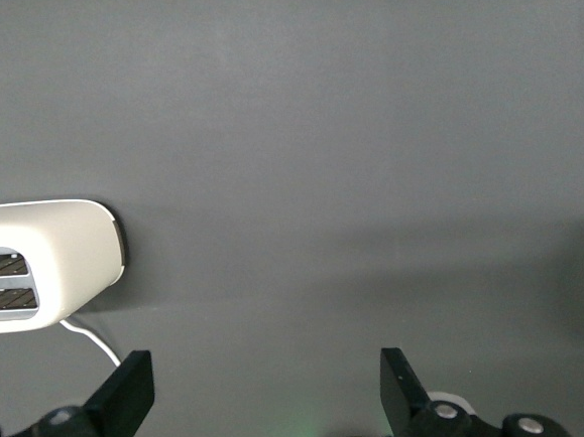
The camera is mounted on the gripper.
How far is the spot at x=499, y=236 from me, looking through this camera? Use a full sentence. Answer: The spot at x=499, y=236 is at a depth of 0.554 meters.
Distance, the spot at x=84, y=47 to the spot at x=116, y=375? Use a full sentence. Answer: The vector from the spot at x=84, y=47 to the spot at x=116, y=375 has a length of 0.532 meters.
What depth does the camera see the spot at x=80, y=156 at? Use a full sentence. Answer: The spot at x=80, y=156 lies at roughly 0.561 meters from the camera.
depth of the spot at x=459, y=93
Use a full sentence. Answer: The spot at x=459, y=93 has a depth from the camera of 0.512 meters.
quick q: the spot at x=166, y=379 under 0.3 meters from the cam? (Y/N) Answer: N
Camera-to-spot at x=116, y=375 range? Use a full sentence. Answer: The estimated depth of the spot at x=116, y=375 from the camera is 0.130 meters.
Could you estimate how far the spot at x=84, y=47 is from the camera? Use a full sentence. Answer: From where the picture was taken, the spot at x=84, y=47 is about 0.525 meters away.
What's the distance from my viewpoint to the spot at x=253, y=91? Use a full sentence. Answer: The depth of the spot at x=253, y=91 is 0.526 meters.
